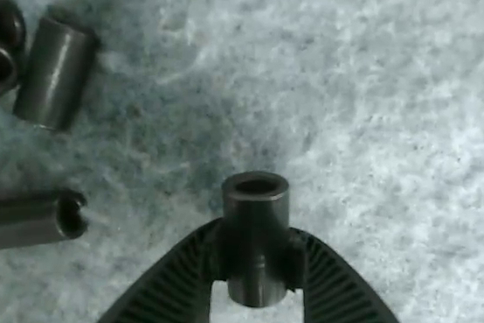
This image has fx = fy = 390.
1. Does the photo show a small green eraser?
Nope.
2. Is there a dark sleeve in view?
Yep.
